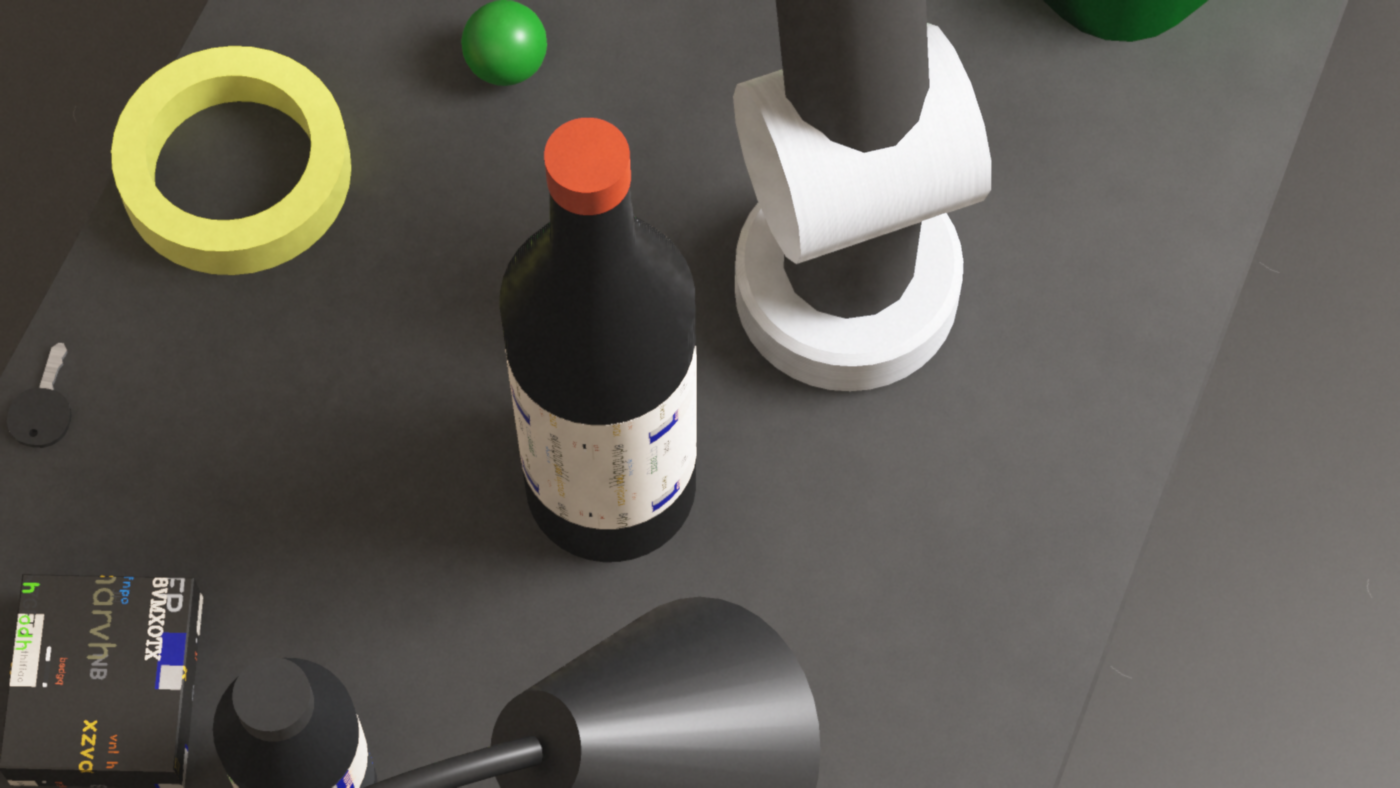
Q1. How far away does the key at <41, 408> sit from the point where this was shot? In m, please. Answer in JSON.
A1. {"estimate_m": 1.33}

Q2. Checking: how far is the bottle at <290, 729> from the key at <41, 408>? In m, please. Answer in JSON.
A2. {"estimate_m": 0.26}

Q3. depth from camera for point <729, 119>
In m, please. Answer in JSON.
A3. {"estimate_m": 1.40}

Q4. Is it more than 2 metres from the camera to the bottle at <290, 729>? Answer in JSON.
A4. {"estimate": false}

